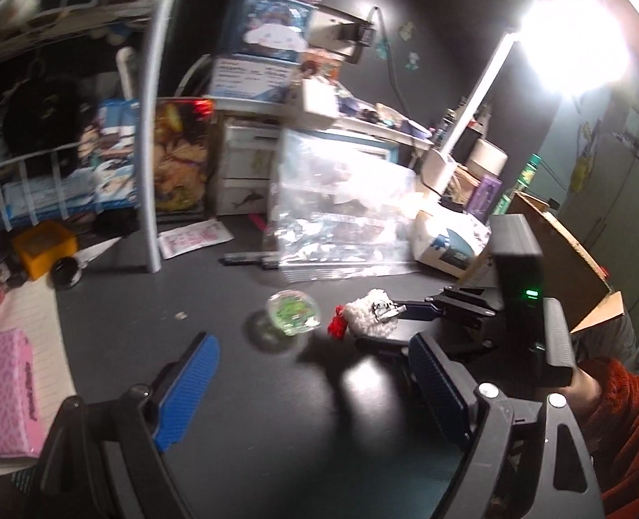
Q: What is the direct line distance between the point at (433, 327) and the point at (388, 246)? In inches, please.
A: 5.2 in
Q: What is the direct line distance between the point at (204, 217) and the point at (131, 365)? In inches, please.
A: 8.5 in
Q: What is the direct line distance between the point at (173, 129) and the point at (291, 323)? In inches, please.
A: 9.5 in
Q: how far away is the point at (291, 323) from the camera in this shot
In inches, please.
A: 9.1 in
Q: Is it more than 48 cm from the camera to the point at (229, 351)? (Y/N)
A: N
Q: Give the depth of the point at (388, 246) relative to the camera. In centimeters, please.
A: 38.0 cm
